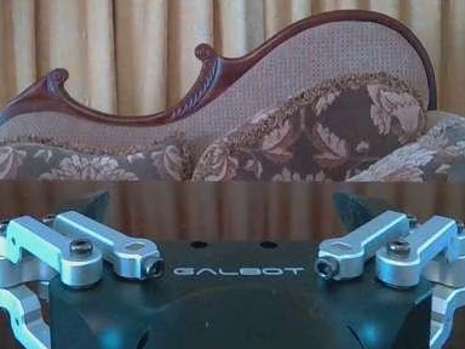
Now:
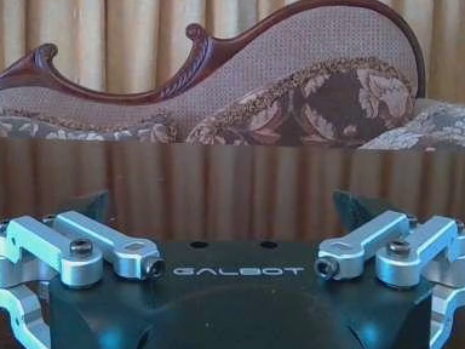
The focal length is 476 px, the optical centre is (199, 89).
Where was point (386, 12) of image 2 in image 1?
[395, 26]
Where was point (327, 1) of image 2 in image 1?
[334, 17]
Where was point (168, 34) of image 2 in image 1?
[177, 54]
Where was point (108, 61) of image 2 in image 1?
[118, 81]
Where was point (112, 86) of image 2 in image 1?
[123, 108]
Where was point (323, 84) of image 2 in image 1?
[334, 101]
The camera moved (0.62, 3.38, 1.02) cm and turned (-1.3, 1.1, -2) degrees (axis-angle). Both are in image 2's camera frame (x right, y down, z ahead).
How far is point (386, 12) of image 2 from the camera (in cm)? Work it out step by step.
In image 1: (395, 26)
Lens distortion: small
Without the rotation = (395, 26) rotated by (1.3, -1.1, 2) degrees = (387, 22)
Shift in y = 22 − 12 = 10 px
Pixels from centre = 22 − 89 = -67 px
Depth = (focal length × move down − pixels from centre × move ahead) ÷ shift = (476 × 3.38 − (-67) × 1.02) ÷ 10 = (1608.88 − (-68.34)) ÷ 10 = 1677.22 ÷ 10 = 167.7 cm
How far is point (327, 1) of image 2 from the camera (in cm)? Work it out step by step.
In image 1: (334, 17)
Lens distortion: small
Without the rotation = (334, 17) rotated by (1.3, -1.1, 2) degrees = (327, 11)
Shift in y = 11 − 1 = 10 px
Pixels from centre = 11 − 89 = -78 px
Depth = (focal length × move down − pixels from centre × move ahead) ÷ shift = (476 × 3.38 − (-78) × 1.02) ÷ 10 = (1608.88 − (-79.56)) ÷ 10 = 1688.44 ÷ 10 = 168.8 cm
